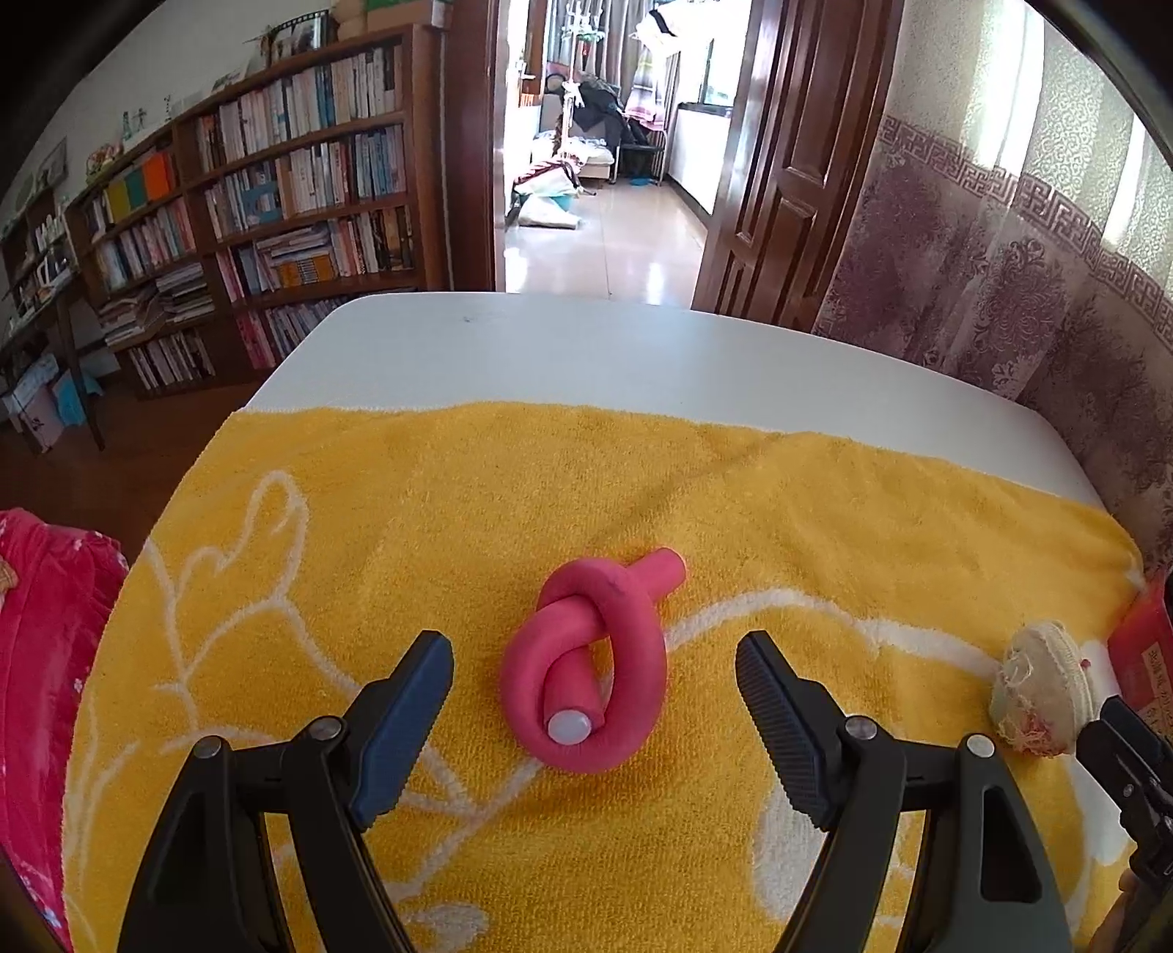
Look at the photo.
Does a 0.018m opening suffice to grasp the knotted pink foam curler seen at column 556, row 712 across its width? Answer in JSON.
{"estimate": false}

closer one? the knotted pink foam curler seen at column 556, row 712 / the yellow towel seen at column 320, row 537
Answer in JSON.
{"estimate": "knotted pink foam curler"}

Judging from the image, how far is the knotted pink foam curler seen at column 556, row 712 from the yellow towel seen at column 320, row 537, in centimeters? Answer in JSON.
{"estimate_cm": 12.0}

